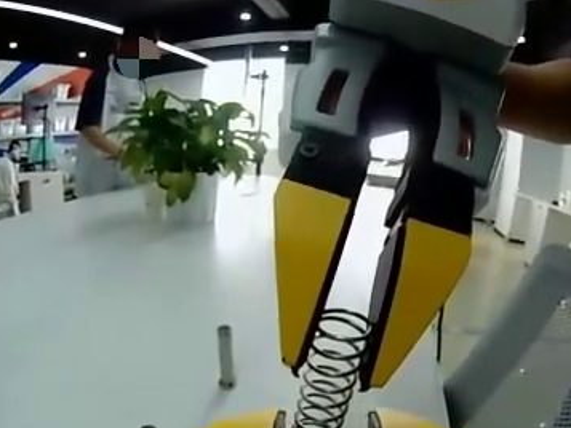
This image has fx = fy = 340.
Q1. Say which is more distant from the camera: pixel column 567, row 299 or pixel column 237, row 40.
A1. pixel column 237, row 40

Q2. Which is the more distant of pixel column 99, row 39 and pixel column 347, row 202?
A2. pixel column 99, row 39

Q3. I need to know which of pixel column 160, row 269 and pixel column 50, row 339 is farther from the camera.
A3. pixel column 160, row 269

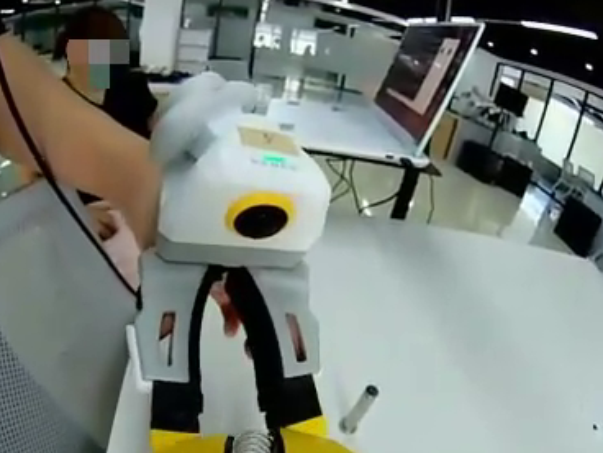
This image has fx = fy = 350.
Q4. Say which is more distant from the camera: pixel column 402, row 255 or pixel column 259, row 450.
A4. pixel column 402, row 255

Q5. Which is the more distant of pixel column 104, row 401 and pixel column 469, row 368?
A5. pixel column 469, row 368

Q6. I need to know which of pixel column 480, row 135 and pixel column 212, row 238 is farther from the camera.
A6. pixel column 480, row 135

